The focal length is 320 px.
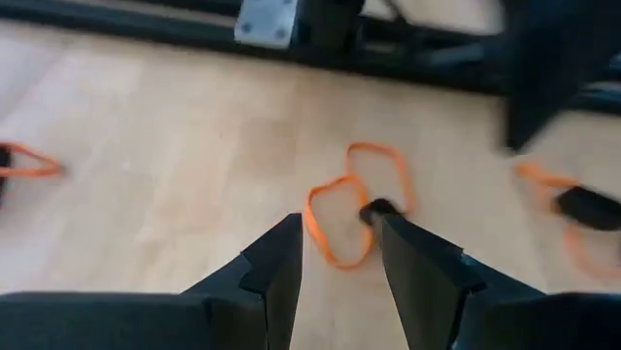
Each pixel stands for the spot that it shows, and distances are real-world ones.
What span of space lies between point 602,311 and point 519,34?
0.112 metres

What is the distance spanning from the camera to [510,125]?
12.9 centimetres

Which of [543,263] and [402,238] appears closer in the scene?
[402,238]

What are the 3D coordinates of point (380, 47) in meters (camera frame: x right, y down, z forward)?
(0.068, -0.124, 0.308)

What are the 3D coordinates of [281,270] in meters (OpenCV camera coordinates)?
(-0.006, 0.021, 0.069)

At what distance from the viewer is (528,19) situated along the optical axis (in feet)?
0.360

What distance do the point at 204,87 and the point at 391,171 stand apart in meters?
0.174

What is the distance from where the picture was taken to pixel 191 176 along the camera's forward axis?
23.1cm

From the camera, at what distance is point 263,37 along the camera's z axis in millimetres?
285

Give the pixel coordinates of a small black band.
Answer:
(380, 207)

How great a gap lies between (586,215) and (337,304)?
0.678 feet

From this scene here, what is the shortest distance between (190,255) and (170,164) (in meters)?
0.072

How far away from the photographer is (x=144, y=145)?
240 millimetres

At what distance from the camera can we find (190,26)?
11.43 inches

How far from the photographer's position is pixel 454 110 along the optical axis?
0.972 feet

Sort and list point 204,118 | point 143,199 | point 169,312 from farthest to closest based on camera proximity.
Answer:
point 204,118
point 143,199
point 169,312

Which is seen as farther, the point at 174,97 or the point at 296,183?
the point at 174,97

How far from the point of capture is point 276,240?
8.2 cm
